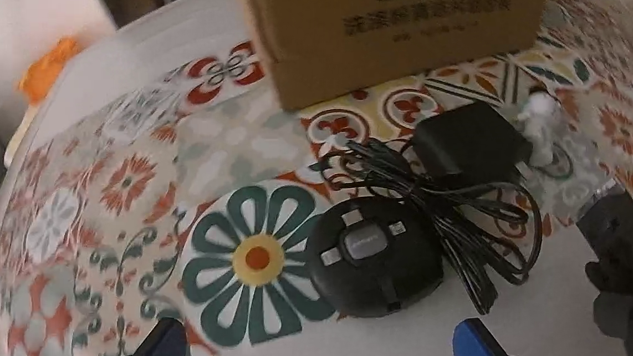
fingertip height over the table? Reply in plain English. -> The drop is 0.022 m.
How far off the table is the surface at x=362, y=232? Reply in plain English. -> It's 0.027 m up.
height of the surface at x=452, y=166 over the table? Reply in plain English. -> Its height is 0.027 m.
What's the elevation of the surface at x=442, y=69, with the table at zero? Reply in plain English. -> It's 0.000 m up.
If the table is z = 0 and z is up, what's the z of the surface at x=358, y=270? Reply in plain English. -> It's 0.026 m up.
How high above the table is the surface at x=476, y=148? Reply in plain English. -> It's 0.029 m up.
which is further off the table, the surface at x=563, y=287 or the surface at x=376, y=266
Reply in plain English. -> The surface at x=376, y=266 is higher.
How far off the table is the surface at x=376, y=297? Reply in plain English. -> It's 0.022 m up.
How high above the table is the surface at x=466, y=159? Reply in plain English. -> It's 0.029 m up.
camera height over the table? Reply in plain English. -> The camera is at 0.150 m.
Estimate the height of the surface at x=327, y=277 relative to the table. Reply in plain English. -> Its height is 0.024 m.
